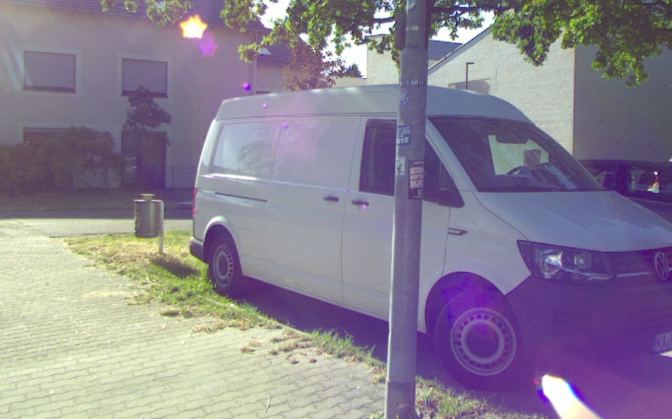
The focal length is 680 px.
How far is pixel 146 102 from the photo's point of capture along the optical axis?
84.4 feet

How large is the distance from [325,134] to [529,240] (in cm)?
231

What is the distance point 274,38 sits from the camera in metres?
17.3

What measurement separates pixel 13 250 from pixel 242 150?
407 cm

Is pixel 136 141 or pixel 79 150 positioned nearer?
pixel 79 150

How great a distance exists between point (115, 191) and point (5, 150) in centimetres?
386

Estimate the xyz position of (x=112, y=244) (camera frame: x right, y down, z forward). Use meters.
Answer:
(-3.16, 0.46, 9.65)

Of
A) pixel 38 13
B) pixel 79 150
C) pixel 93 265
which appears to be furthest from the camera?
pixel 38 13

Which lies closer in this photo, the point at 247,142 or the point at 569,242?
the point at 569,242

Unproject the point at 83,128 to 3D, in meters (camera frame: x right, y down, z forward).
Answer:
(-9.09, -2.82, 24.26)

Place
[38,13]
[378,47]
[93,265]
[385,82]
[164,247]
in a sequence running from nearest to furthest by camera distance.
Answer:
[385,82] → [93,265] → [164,247] → [378,47] → [38,13]

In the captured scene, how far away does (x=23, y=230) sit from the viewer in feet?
37.0

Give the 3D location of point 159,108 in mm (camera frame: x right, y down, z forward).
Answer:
(-6718, -3707, 25713)

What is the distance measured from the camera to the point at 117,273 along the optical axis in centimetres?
770

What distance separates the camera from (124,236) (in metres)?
10.7

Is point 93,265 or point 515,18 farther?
point 515,18

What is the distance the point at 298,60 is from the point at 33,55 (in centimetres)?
1260

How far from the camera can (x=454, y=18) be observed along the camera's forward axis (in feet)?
56.4

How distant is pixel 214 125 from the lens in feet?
25.3

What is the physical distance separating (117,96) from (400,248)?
2468 cm

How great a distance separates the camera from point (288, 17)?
53.3 feet

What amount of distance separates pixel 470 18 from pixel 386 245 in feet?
43.7

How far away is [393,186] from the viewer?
203 inches
